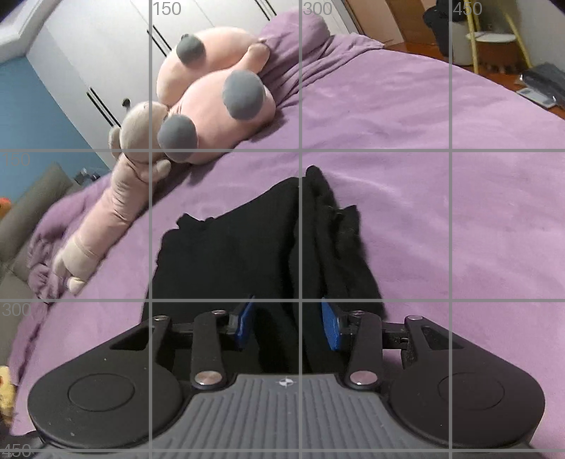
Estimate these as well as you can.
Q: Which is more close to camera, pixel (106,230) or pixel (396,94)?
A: pixel (396,94)
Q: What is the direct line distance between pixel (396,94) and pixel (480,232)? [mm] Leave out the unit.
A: 306
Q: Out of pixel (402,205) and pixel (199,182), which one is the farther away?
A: pixel (199,182)
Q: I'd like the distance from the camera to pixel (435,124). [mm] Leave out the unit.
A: 252
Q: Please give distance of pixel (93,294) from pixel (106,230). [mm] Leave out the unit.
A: 202
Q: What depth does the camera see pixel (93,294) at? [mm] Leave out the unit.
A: 509
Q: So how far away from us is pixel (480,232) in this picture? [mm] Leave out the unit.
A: 151
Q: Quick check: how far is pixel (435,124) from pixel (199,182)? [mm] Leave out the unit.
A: 460
